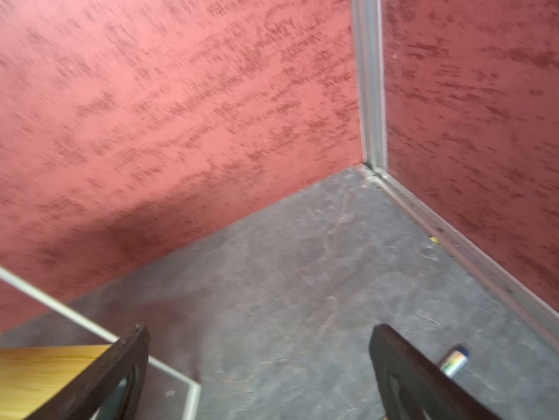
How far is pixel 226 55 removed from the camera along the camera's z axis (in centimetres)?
38.0

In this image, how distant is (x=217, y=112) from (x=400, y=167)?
0.391 metres

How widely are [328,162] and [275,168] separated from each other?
128 mm

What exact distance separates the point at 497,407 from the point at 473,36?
361 millimetres

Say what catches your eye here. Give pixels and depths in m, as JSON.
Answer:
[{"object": "small battery", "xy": [455, 361], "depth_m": 0.279}]

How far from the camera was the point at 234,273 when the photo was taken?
1.472 ft

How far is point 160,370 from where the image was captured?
1.190 ft

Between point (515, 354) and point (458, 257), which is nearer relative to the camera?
point (515, 354)

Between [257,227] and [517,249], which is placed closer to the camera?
[517,249]

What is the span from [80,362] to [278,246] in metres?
0.322

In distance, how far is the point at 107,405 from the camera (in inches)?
2.96

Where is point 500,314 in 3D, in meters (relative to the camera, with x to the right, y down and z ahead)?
(0.254, 0.113, 0.303)

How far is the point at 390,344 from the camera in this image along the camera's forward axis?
8.6 cm

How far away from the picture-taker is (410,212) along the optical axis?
1.419ft

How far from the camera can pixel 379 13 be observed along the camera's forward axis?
39.1cm

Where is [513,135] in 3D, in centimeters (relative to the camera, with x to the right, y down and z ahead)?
(26.0, -7.8, 29.1)

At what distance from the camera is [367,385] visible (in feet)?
0.948

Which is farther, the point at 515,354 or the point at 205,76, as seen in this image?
the point at 205,76
